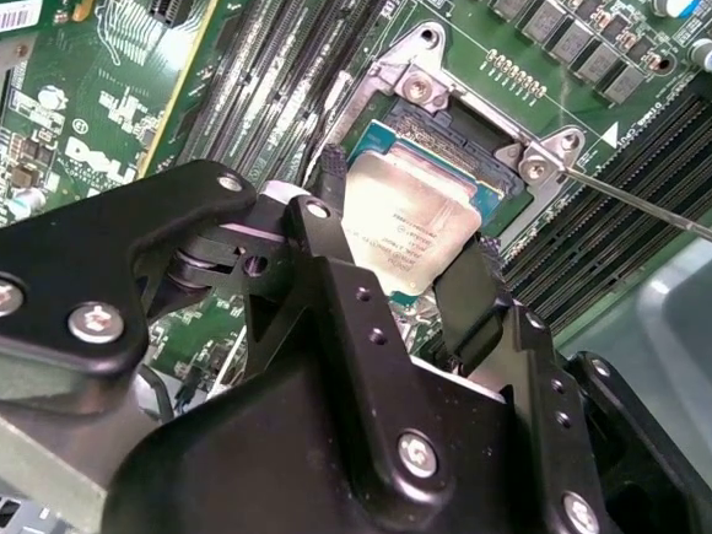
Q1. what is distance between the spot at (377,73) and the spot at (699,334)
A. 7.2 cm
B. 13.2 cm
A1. B

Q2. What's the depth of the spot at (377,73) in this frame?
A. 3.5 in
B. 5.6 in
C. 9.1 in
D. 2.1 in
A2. B

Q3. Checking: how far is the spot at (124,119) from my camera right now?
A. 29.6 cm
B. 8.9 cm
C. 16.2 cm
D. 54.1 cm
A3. C

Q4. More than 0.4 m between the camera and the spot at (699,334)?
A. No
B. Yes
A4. A

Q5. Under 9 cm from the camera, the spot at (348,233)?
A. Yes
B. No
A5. B

